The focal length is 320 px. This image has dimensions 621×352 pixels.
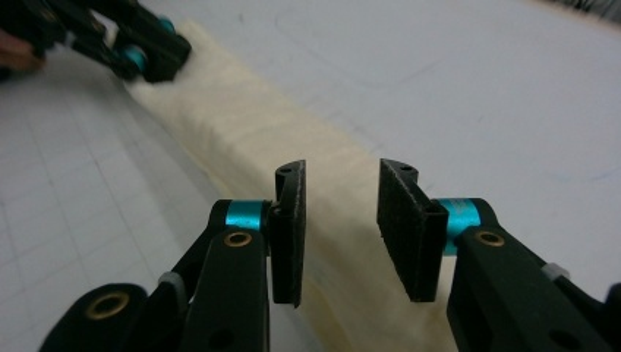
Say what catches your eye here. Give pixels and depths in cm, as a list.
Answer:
- strip [293,147]: 19.0 cm

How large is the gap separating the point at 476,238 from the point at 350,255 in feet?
0.256

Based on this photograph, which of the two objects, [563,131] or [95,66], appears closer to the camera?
[563,131]

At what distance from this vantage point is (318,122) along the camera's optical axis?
8.12 inches

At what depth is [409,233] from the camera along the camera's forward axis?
0.262ft

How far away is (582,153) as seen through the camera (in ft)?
0.639

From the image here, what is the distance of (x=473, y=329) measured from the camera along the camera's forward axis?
0.064 metres

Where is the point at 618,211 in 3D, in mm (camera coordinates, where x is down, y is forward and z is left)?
(19, 169, -165)

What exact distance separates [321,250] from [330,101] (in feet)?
0.373

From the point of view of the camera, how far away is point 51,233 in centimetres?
15.9

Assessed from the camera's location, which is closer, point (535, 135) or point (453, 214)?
point (453, 214)

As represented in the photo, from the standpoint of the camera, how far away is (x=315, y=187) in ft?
0.567

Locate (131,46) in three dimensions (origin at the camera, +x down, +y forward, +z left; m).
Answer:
(-0.083, 0.203, 0.115)

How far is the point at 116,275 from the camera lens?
0.481ft

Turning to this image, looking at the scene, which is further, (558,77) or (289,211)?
(558,77)

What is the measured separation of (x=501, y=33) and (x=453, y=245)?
11.20 inches

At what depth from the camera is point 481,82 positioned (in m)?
0.237
